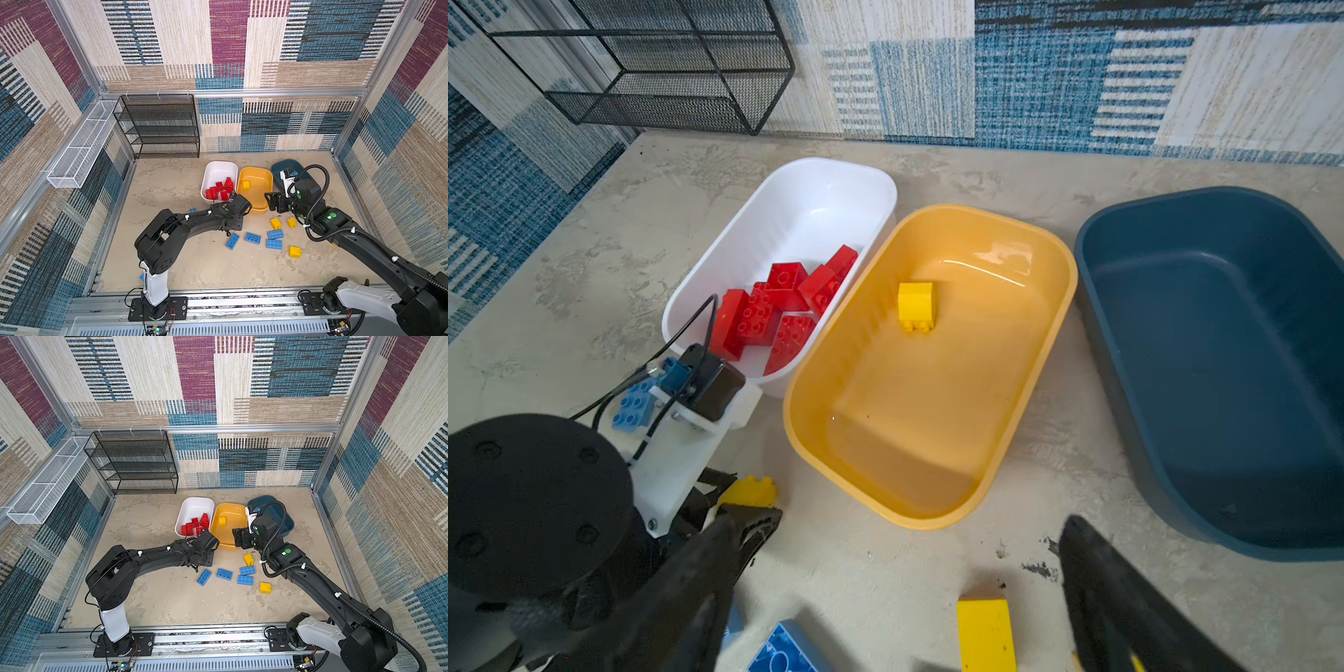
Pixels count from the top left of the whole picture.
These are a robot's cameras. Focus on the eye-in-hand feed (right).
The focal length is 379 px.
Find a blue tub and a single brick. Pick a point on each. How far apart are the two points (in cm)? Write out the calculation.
Blue tub: at (1240, 378), depth ≈ 29.3 cm
Single brick: at (916, 305), depth ≈ 34.9 cm
Offset in the image plane ≈ 25.4 cm
Depth offset = 34.9 − 29.3 = 5.6 cm
Total distance = √(offset in the image plane² + depth offset²) = √(25.4² + 5.6²) = 26.0 cm
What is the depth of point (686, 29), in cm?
50.3
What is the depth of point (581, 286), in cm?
49.6
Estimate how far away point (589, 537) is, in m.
0.127
